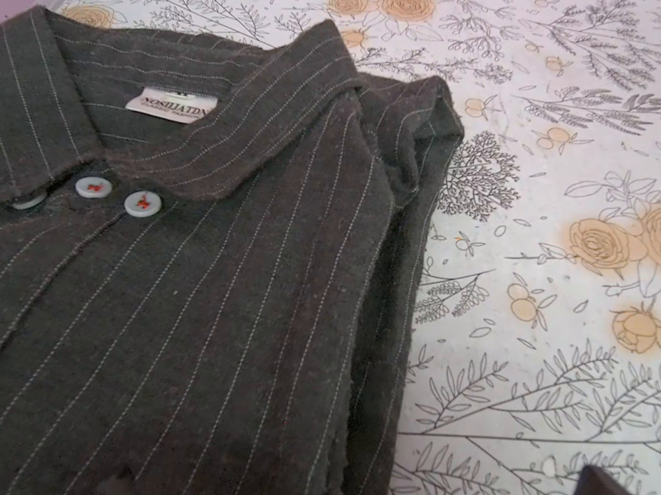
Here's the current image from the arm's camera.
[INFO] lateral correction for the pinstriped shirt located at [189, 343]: Left.
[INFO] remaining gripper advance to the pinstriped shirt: 5 cm.
